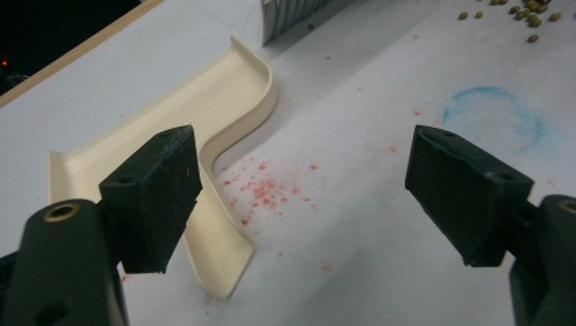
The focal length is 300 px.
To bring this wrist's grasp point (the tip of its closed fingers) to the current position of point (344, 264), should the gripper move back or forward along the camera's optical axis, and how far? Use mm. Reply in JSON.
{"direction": "forward", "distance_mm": 33}

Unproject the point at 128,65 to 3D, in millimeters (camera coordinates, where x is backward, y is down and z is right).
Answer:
(-306, -102, -167)

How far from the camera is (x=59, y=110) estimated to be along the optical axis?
0.968 feet

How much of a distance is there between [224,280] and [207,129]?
11.1 centimetres

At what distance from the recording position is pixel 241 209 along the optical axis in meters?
0.173

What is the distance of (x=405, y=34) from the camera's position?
21.5cm

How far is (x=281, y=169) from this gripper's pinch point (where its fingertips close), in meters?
0.074

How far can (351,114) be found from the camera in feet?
0.617

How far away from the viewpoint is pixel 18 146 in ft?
0.914

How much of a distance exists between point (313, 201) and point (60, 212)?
0.115 meters

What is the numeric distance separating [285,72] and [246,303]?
6.46 inches

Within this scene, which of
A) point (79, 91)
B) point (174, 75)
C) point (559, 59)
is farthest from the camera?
point (79, 91)

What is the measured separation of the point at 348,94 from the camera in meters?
0.198

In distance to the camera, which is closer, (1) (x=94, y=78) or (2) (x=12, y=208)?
(2) (x=12, y=208)

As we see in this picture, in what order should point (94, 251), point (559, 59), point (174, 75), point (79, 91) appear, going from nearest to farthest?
point (94, 251) → point (559, 59) → point (174, 75) → point (79, 91)

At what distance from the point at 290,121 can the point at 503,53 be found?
0.139 meters

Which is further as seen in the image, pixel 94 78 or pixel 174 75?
pixel 94 78

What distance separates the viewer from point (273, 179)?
17.7 cm

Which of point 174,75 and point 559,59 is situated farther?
point 174,75

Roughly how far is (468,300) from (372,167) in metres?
0.074

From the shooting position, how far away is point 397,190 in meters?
0.153

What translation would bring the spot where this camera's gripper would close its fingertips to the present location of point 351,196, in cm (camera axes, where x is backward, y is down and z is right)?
(-5.1, 2.2, 2.9)

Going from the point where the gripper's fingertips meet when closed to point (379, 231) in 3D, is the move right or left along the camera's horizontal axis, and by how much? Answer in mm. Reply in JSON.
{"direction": "right", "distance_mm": 40}

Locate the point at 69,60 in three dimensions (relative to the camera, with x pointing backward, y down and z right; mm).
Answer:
(-396, -140, -296)

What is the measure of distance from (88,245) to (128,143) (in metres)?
0.197

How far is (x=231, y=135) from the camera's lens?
0.193 m

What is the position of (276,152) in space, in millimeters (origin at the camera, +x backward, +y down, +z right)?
(-188, -7, -8)
